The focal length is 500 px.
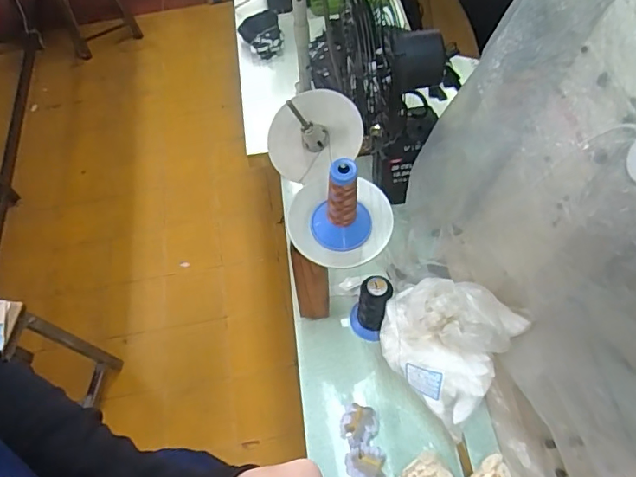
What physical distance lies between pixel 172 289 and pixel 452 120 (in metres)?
1.209

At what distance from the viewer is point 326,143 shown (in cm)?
64.9

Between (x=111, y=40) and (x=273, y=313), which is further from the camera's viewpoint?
(x=111, y=40)

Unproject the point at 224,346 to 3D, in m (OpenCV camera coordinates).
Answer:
(-0.287, 0.332, 1.509)

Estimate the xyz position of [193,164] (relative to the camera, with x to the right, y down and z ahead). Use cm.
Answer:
(-46.9, -27.6, 186.3)

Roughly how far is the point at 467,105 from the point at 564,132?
172 millimetres

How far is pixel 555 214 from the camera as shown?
0.560 m

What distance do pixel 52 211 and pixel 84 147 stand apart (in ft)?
1.025

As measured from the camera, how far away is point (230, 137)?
1926 mm

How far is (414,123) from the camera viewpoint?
74.3 cm

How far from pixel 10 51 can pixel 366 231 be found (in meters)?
2.197

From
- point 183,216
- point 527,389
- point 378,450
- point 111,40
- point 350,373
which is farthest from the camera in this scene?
point 111,40

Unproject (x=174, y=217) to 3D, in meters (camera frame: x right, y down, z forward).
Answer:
(-0.506, -0.073, 1.738)

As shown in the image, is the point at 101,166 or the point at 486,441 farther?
the point at 101,166

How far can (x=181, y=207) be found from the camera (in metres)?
1.756

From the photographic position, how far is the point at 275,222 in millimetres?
1670

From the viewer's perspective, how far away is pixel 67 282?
1638mm

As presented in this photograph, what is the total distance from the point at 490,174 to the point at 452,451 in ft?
1.176

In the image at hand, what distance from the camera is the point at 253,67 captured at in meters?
1.019

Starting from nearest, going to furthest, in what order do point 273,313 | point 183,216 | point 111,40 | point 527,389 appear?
point 527,389 < point 273,313 < point 183,216 < point 111,40

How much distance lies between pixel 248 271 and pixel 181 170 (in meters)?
0.501

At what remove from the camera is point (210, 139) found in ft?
6.314

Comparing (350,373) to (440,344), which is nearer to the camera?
(440,344)
